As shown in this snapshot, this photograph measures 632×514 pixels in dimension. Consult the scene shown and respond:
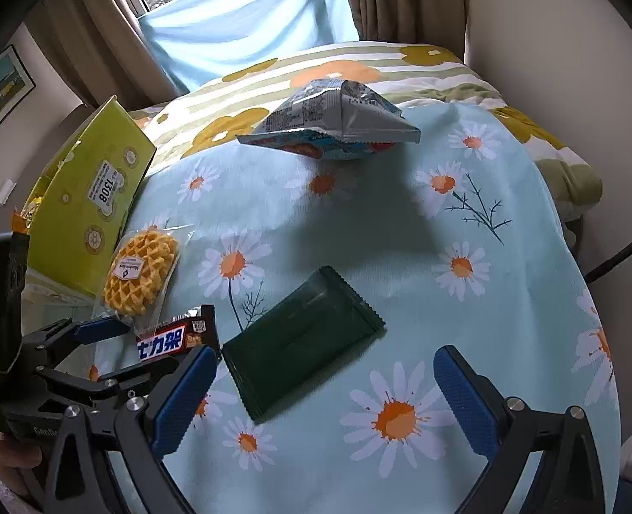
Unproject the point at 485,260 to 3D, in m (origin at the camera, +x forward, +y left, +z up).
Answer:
(0.153, -0.117, -0.001)

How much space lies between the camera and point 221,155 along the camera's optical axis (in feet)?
0.959

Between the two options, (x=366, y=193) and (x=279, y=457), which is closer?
(x=279, y=457)

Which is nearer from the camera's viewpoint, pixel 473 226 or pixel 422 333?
pixel 422 333

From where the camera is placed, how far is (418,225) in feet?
0.586

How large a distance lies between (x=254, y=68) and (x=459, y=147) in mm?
1129

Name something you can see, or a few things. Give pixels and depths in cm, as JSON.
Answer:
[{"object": "dark green packet", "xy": [301, 341], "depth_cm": 15.7}]

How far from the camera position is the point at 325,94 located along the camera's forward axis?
15.9 cm

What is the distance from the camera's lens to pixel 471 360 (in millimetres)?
125

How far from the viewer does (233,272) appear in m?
0.197

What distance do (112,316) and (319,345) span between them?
0.623ft

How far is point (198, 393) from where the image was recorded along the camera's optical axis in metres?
0.091

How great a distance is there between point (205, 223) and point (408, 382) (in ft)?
0.711

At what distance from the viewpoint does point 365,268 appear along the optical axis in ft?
0.567

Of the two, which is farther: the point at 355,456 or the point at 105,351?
the point at 105,351

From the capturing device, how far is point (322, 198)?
21.2cm

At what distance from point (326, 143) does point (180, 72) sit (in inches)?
69.59

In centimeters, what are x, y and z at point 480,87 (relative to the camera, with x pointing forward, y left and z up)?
(54.5, -48.9, 52.8)
